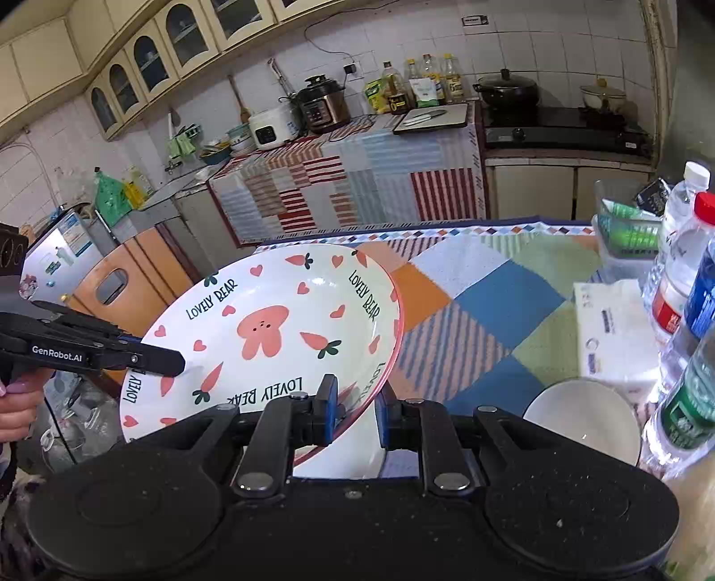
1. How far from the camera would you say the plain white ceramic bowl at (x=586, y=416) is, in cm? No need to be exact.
24 centimeters or so.
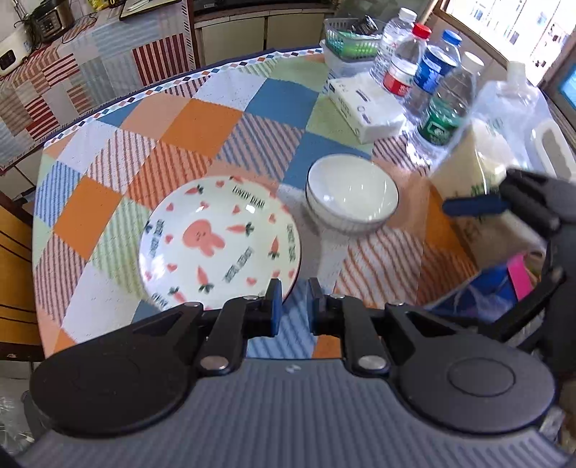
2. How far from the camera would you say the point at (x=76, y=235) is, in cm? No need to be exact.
34 centimeters or so.
